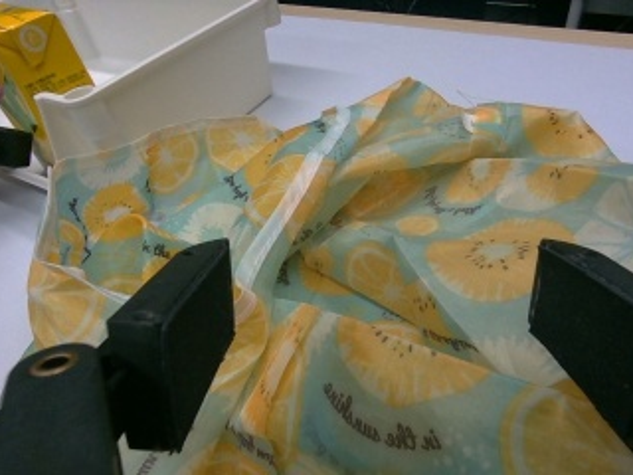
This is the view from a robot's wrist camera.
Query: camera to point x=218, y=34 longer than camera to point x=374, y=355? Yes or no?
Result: Yes.
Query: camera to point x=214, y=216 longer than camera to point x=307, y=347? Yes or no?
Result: Yes.
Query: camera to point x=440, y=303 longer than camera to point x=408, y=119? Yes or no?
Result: No.
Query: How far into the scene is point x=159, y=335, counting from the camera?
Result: ~2.6 in.
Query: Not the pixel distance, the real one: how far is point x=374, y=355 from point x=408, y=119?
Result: ~6.2 in.
